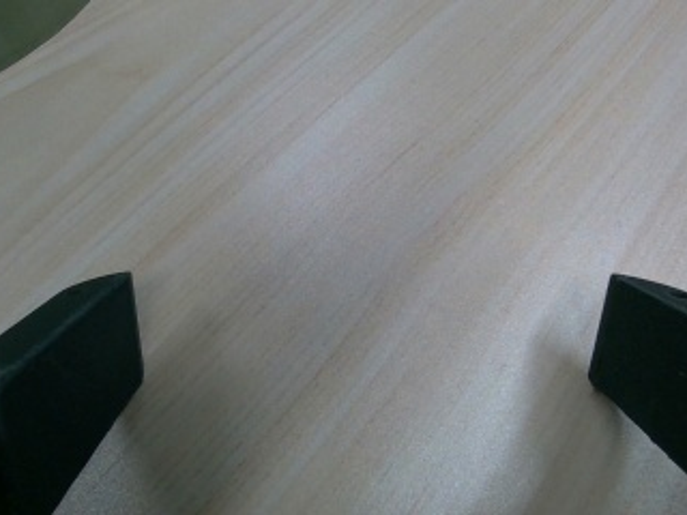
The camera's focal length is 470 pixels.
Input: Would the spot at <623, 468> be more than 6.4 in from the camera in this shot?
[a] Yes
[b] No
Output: b
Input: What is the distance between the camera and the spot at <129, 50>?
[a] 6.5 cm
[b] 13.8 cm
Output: b
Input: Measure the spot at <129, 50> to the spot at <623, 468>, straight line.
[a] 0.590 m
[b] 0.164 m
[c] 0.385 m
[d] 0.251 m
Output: b
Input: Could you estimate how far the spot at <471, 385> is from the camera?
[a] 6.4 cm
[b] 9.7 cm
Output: b
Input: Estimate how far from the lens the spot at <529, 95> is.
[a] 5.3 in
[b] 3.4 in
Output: a
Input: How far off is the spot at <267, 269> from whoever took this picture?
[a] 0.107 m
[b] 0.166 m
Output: a
